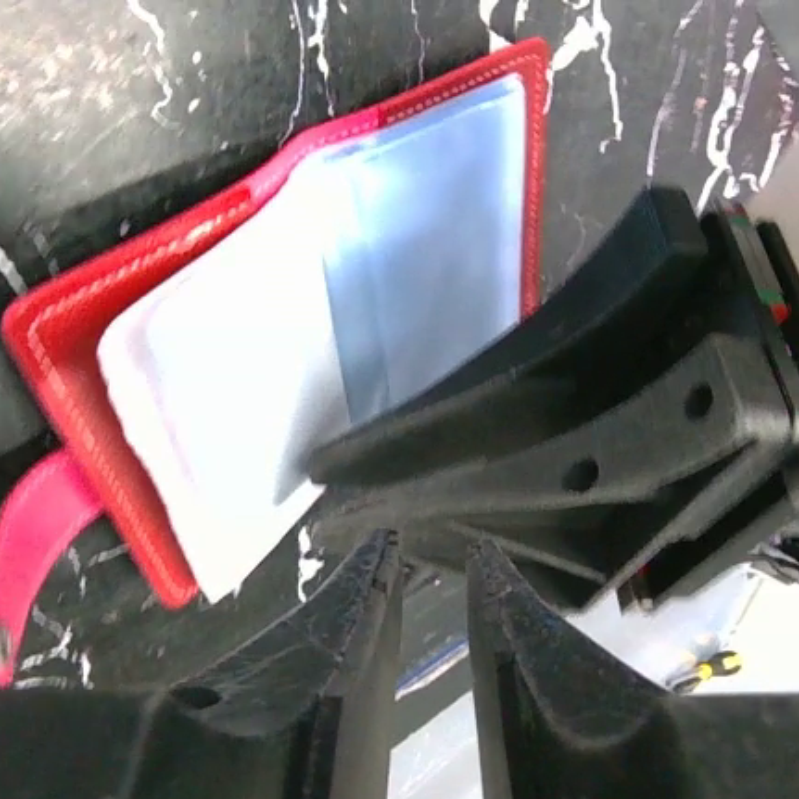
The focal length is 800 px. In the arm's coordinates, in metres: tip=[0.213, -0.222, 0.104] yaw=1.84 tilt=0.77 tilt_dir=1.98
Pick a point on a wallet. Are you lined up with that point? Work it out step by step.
Wallet: pixel (280, 314)
Going straight down, the gripper lands at: (221, 371)
Offset right in the picture ≈ 0.020 m
Offset up in the picture ≈ 0.006 m
Picture right, in the arm's axes = (cos(yaw), sin(yaw)) = (cos(1.84), sin(1.84)) = (-0.266, 0.964)
Picture up, in the arm's axes = (-sin(yaw), cos(yaw)) = (-0.964, -0.266)
Move = offset right × picture right + offset up × picture up = 0.020 × (-0.266, 0.964) + 0.006 × (-0.964, -0.266) = (-0.011, 0.018) m
New position = tip + move = (0.213, -0.222) + (-0.011, 0.018) = (0.202, -0.204) m
Distance to move = √((-0.011)² + 0.018²) = 0.021 m
Lined up (within 0.02 m)? 0.021 ≥ 0.02, so no
